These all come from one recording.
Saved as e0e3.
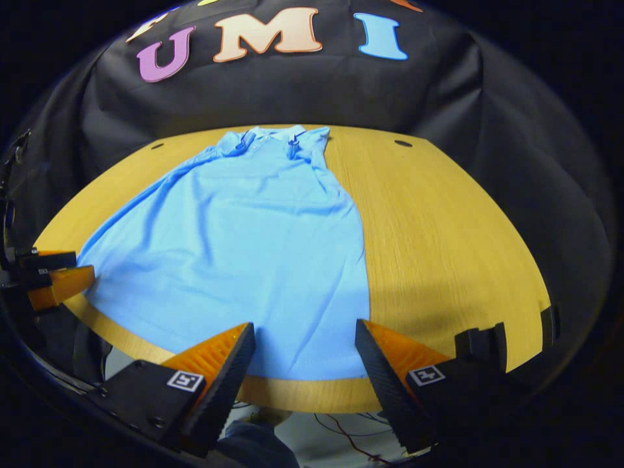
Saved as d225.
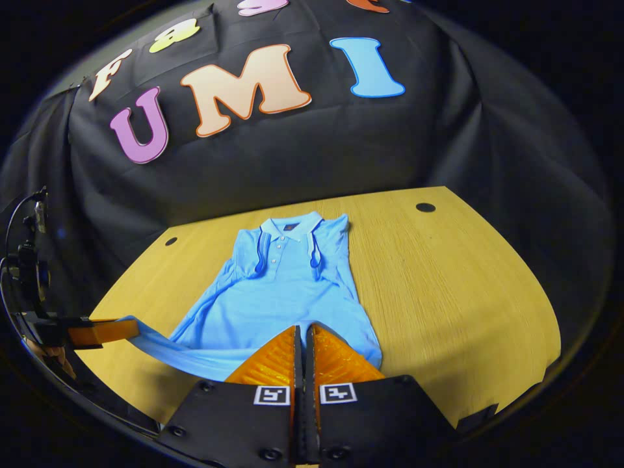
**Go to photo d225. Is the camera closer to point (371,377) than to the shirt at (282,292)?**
yes

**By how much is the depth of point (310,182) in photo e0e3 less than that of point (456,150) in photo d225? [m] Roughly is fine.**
0.24 m

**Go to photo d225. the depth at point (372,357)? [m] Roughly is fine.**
0.20 m

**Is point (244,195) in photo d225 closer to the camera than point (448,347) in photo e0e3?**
no

